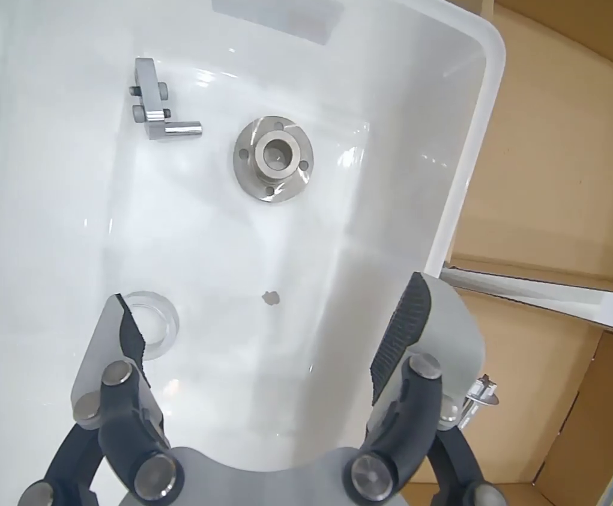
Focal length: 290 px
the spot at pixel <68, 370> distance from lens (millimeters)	189
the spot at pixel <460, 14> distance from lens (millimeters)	127
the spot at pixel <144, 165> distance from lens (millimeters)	190
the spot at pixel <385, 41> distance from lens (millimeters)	148
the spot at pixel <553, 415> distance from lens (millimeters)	324
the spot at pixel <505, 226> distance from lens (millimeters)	272
